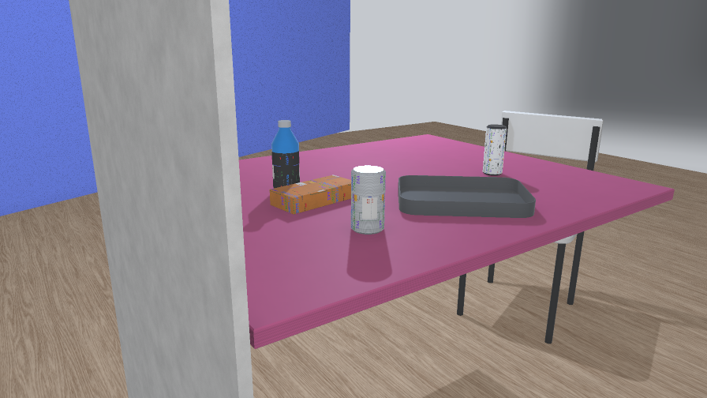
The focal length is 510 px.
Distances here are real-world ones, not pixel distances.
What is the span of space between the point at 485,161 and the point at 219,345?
949 millimetres

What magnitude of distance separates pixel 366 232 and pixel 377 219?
0.03 metres

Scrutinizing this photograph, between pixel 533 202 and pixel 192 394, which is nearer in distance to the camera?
pixel 192 394

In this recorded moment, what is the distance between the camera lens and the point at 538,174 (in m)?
1.43

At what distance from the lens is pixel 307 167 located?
58.51 inches

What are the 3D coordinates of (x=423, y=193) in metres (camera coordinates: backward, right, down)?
(-1.238, 0.168, -0.012)

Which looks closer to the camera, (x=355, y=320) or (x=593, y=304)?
(x=355, y=320)

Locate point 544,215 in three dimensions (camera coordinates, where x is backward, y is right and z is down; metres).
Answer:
(-1.105, 0.409, 0.035)

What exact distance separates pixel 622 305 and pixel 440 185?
1.57 meters

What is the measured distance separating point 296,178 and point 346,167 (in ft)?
0.95

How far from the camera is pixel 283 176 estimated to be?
1209 mm

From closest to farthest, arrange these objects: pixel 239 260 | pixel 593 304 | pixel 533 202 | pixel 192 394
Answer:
pixel 239 260 → pixel 192 394 → pixel 533 202 → pixel 593 304

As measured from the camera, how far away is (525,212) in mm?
1084

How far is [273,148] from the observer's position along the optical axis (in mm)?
1202

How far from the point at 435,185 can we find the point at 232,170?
2.578 feet

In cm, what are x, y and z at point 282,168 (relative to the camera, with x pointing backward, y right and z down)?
(-120.4, -16.7, -7.1)

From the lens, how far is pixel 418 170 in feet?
4.82

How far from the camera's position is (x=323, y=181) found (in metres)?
1.21

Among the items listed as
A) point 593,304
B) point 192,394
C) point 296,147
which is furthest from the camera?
point 593,304

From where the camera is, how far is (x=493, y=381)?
1.84 meters

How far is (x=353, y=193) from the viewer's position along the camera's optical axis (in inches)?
38.59

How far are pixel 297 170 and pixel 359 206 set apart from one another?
0.978 feet

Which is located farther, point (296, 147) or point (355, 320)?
point (355, 320)
